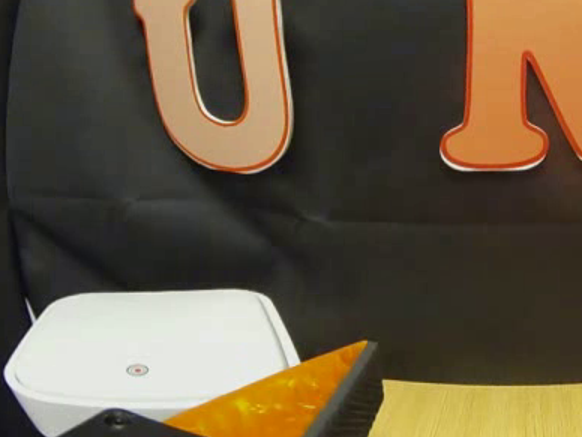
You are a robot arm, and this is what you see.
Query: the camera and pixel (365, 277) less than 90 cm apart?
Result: yes
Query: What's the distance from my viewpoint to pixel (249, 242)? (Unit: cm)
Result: That's 76.9 cm.
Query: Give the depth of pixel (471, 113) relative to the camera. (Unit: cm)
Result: 54.1 cm.
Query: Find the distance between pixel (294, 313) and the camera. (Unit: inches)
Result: I'd estimate 31.4 in.
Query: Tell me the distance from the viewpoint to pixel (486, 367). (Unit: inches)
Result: Somewhere near 27.3 in.
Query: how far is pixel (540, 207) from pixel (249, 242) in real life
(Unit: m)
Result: Around 0.442 m.
